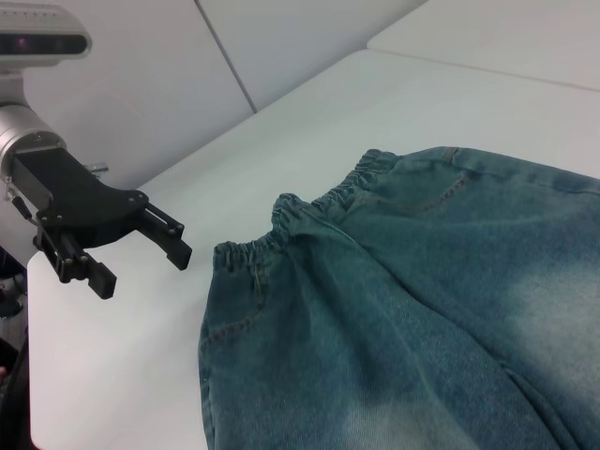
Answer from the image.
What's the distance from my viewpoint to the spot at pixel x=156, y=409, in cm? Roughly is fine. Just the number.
45
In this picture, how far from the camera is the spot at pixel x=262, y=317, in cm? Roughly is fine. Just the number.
47
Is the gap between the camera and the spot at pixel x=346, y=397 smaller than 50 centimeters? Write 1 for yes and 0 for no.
1
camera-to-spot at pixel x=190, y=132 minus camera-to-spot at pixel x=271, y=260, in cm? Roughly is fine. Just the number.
33
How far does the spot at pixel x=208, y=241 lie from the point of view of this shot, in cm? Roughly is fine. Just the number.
63
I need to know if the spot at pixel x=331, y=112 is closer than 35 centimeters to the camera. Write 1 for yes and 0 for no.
0
